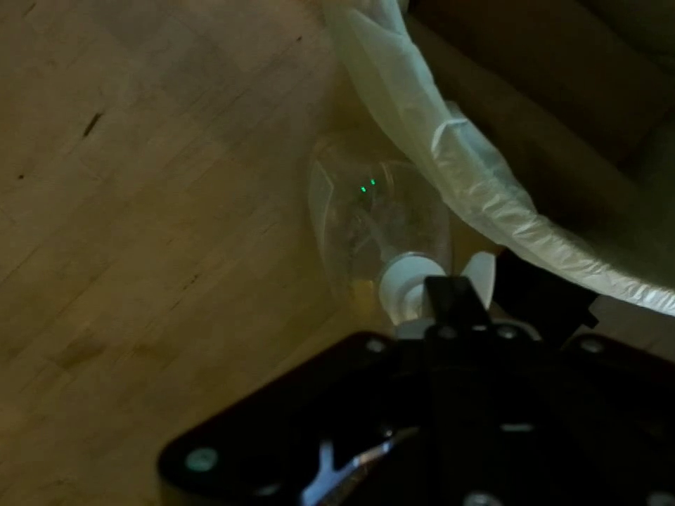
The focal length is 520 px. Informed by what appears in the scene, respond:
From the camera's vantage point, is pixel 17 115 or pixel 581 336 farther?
pixel 17 115

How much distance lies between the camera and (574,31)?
1.004 feet

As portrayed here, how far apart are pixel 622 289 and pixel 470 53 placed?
165mm

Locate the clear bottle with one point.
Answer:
[383, 218]

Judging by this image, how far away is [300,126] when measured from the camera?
0.405 metres

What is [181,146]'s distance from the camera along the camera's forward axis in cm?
39.9

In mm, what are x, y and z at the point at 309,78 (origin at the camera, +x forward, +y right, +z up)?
(395, -21, 133)

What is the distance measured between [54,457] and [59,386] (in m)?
0.073

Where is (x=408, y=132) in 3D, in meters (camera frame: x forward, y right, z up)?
(0.215, 0.030, 0.050)

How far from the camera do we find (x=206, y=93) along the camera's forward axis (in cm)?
38.9

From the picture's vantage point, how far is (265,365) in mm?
466

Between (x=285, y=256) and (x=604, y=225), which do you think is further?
(x=285, y=256)

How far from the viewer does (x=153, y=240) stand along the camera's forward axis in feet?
1.374

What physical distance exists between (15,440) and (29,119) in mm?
279

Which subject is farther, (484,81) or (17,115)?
(17,115)

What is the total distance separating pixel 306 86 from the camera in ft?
1.300

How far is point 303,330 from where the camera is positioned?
0.460 m

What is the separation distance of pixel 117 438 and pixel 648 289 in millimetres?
441
